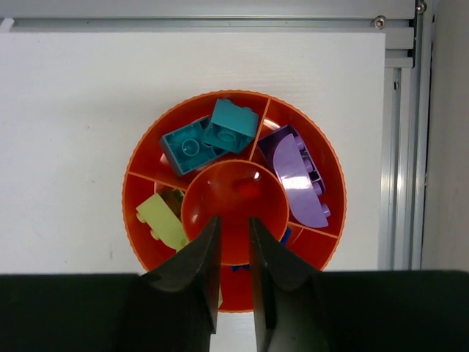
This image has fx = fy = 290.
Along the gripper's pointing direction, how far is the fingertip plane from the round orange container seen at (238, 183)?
0.04 m along the approach axis.
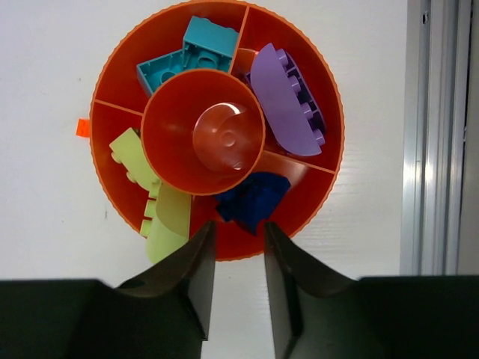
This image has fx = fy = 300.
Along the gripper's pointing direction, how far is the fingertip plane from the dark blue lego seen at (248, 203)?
0.04 m along the approach axis.
